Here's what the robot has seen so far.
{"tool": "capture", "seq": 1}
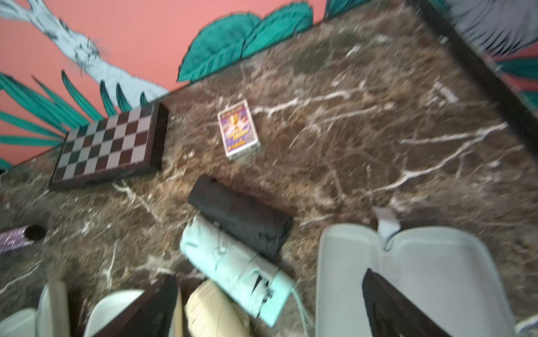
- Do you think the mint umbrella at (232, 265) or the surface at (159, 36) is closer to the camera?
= mint umbrella at (232, 265)
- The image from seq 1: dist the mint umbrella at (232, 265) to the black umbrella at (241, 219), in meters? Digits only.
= 0.053
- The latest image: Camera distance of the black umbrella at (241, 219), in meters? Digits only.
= 0.261
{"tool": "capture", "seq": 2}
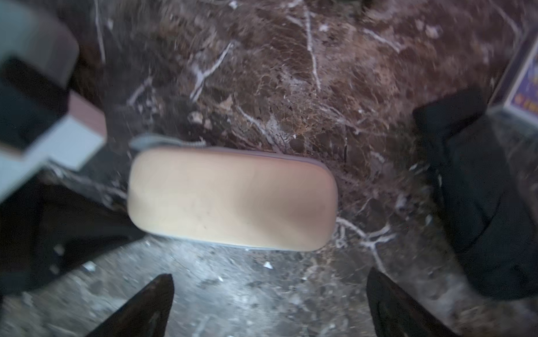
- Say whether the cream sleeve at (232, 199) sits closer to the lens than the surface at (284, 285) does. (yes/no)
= Yes
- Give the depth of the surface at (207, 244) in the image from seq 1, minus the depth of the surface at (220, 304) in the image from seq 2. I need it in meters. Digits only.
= 0.063
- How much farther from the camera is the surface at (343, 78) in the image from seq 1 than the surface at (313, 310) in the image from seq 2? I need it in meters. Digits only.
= 0.148
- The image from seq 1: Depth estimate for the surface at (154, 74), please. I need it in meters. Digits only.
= 0.461
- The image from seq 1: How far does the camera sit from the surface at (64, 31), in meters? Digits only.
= 0.359
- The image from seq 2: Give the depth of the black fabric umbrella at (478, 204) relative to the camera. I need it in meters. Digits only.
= 0.155
